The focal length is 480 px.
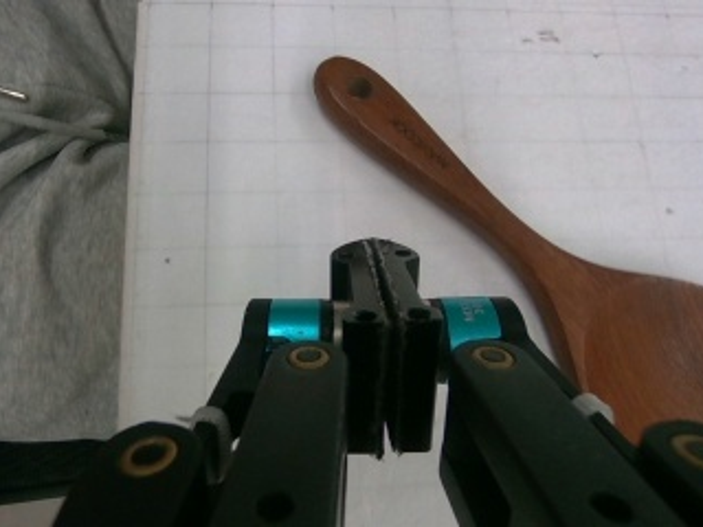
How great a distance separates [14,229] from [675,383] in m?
0.277

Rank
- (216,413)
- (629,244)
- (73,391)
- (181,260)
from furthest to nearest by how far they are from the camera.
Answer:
1. (73,391)
2. (629,244)
3. (181,260)
4. (216,413)

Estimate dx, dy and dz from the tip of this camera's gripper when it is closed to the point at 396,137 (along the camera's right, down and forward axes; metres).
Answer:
(0.014, -0.049, 0.050)

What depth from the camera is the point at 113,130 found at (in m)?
0.292

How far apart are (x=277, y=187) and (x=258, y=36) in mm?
63

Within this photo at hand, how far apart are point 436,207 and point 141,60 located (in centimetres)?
12.1

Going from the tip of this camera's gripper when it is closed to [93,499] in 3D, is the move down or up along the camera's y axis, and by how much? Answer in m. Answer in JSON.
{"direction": "down", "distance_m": 0.017}

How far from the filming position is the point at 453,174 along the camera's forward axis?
0.534ft

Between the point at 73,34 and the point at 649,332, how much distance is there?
0.333m

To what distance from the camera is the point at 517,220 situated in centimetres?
16.3

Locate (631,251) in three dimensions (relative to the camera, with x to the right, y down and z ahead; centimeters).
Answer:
(10.2, -0.4, 18.0)

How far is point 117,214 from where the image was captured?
246 millimetres

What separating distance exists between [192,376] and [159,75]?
0.110 m

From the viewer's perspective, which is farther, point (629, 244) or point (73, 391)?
point (73, 391)

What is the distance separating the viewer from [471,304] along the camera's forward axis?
0.076 meters

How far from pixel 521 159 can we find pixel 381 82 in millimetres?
61

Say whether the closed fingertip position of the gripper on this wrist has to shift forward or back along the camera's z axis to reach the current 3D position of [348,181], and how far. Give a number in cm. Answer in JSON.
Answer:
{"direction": "forward", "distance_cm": 5.9}

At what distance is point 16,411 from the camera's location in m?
0.229

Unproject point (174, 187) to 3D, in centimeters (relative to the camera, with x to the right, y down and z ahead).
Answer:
(-6.2, -2.6, 16.2)

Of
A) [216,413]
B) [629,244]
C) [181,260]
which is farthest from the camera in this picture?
[629,244]

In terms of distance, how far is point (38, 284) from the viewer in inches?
8.66

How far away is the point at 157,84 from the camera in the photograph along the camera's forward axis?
0.170 meters

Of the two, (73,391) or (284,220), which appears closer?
(284,220)

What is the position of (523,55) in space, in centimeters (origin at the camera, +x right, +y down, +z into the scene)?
(6.9, -8.3, 19.5)

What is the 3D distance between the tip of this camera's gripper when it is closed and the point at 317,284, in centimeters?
5.1

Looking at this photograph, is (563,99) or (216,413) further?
(563,99)

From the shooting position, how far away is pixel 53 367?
0.739 ft
